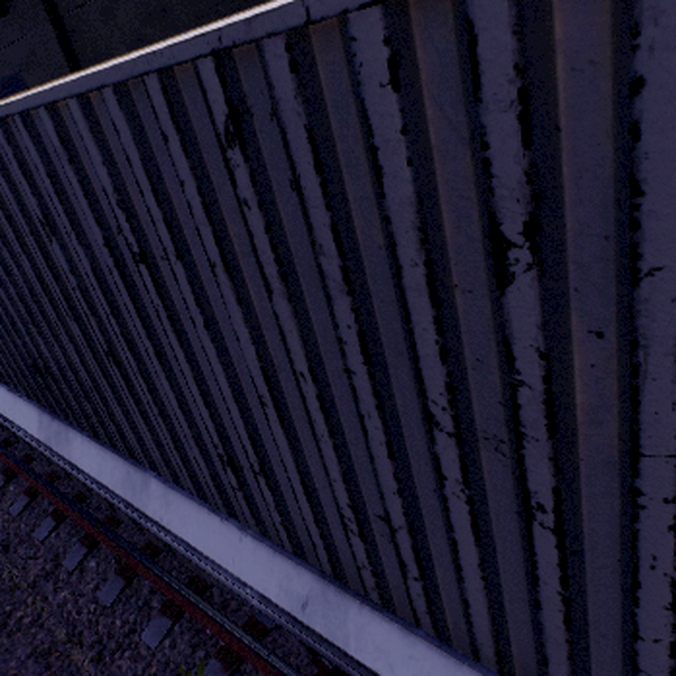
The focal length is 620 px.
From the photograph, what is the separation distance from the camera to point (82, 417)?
4.54m

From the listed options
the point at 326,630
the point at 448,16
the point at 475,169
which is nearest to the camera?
the point at 448,16

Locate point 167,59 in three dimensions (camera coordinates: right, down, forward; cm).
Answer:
(-51, -81, 181)

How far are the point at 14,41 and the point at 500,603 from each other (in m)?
13.3

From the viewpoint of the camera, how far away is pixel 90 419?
4515mm

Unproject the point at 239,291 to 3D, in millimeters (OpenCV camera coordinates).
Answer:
(-370, -165, 2238)

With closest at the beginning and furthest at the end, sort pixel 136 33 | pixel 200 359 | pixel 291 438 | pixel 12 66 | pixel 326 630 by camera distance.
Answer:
pixel 291 438, pixel 200 359, pixel 326 630, pixel 136 33, pixel 12 66

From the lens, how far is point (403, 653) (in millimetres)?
2687

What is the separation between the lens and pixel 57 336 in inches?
156

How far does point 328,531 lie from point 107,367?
175cm

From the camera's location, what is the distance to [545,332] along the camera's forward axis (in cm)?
151

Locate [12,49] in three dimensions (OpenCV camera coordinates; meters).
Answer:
(-6.44, -5.68, 11.69)

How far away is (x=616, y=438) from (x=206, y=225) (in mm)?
1392

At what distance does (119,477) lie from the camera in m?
4.27

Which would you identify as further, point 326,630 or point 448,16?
point 326,630

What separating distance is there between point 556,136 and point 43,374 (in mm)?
4494

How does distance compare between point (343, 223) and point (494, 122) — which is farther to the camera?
point (343, 223)

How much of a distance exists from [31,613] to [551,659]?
5.28 metres

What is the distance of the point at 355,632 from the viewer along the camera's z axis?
2.86 m

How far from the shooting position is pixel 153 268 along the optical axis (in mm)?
2572

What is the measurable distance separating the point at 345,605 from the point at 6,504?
599 cm

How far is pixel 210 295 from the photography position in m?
2.42

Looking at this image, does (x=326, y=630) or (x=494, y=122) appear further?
(x=326, y=630)
